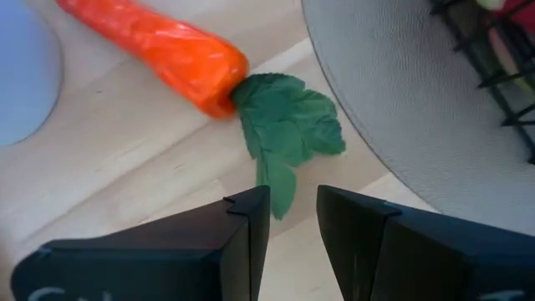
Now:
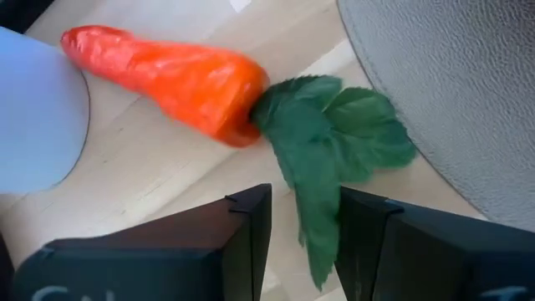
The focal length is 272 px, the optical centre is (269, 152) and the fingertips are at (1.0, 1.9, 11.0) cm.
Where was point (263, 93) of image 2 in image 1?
[245, 79]
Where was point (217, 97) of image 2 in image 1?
[208, 75]
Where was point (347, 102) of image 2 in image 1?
[305, 99]
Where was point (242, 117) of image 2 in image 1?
[225, 94]
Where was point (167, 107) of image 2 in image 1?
[161, 74]
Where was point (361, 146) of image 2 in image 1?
[308, 134]
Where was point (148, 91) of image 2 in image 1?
[144, 57]
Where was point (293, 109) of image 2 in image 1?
[268, 96]
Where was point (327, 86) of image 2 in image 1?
[294, 84]
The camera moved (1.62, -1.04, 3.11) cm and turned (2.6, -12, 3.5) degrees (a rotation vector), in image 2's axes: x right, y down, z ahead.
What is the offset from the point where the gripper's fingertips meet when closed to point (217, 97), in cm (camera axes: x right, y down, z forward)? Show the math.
Same point in image 1: (208, 75)
Lens distortion: small
Without the rotation = (208, 75) rotated by (-2.6, 12, -3.5) degrees = (262, 92)
Parallax in x = 262 − 217 = 45 px
Pixels from centre = 262 − 269 = -7 px
Depth = (focal length × move right − pixels from centre × move ahead) ÷ parallax = (272 × 1.62 − (-7) × 3.11) ÷ 45 = (440.64 − (-21.77)) ÷ 45 = 462.41 ÷ 45 = 10.3 cm
Right of the camera = (x − centre x) × depth ÷ focal length = (217 − 269) × 10.3 ÷ 272 = -2.0 cm
Down from the camera = (y − centre y) × depth ÷ focal length = (97 − 152) × 10.3 ÷ 272 = -2.1 cm
From the fingertips = (right, down, depth) − fingertips = (-2.0, -2.1, 10.3) − (1.0, 1.9, 11.0) = (-3.0, -4.0, -0.7) cm
Would closing now pinch that exact spot? no
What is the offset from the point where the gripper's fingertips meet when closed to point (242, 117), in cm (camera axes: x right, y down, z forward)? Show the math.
Same point in image 1: (225, 94)
Lens distortion: small
Without the rotation = (225, 94) rotated by (-2.6, 12, -3.5) degrees = (279, 108)
Parallax in x = 279 − 242 = 37 px
Pixels from centre = 279 − 269 = 10 px
Depth = (focal length × move right − pixels from centre × move ahead) ÷ parallax = (272 × 1.62 − 10 × 3.11) ÷ 37 = (440.64 − 31.1) ÷ 37 = 409.54 ÷ 37 = 11.1 cm
Right of the camera = (x − centre x) × depth ÷ focal length = (242 − 269) × 11.1 ÷ 272 = -1.1 cm
Down from the camera = (y − centre y) × depth ÷ focal length = (117 − 152) × 11.1 ÷ 272 = -1.4 cm
From the fingertips = (right, down, depth) − fingertips = (-1.1, -1.4, 11.1) − (1.0, 1.9, 11.0) = (-2.1, -3.3, 0.1) cm
Would closing now pinch that exact spot? no
